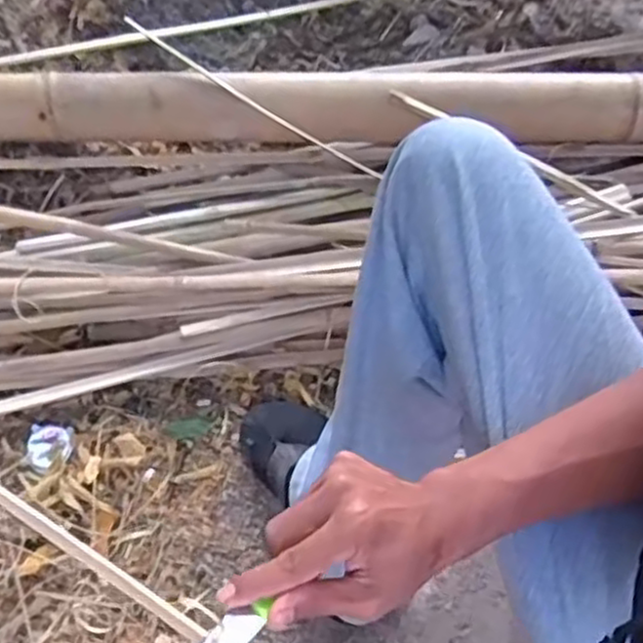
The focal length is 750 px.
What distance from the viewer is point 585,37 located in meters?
1.136

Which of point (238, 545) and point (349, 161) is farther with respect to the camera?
point (349, 161)

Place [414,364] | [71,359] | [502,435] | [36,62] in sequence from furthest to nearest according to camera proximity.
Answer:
[36,62] → [71,359] → [414,364] → [502,435]

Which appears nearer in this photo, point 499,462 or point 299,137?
point 499,462

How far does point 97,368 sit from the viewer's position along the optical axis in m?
0.871

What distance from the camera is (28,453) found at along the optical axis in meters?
0.834

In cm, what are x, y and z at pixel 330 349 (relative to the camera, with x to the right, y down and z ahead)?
(1.1, 3.5, 90.3)

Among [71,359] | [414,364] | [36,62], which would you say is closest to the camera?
[414,364]

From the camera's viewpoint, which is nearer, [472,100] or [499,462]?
[499,462]

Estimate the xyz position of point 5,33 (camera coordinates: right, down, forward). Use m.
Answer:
(-0.428, -0.387, 1.085)

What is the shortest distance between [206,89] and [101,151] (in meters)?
0.194

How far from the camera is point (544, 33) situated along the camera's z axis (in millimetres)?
1168

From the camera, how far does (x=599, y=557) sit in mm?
462

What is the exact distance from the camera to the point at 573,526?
47.2cm

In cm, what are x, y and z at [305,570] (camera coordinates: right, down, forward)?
(-0.9, 13.8, 40.8)

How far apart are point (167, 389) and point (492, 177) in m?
0.493

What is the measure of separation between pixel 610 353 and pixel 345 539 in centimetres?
24.7

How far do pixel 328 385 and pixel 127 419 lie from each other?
0.773 feet

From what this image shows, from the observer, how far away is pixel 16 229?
0.951 metres

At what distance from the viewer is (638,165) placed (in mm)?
1003

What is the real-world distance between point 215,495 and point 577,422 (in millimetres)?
488

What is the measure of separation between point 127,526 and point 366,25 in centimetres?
82.9

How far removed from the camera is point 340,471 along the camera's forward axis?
435 mm
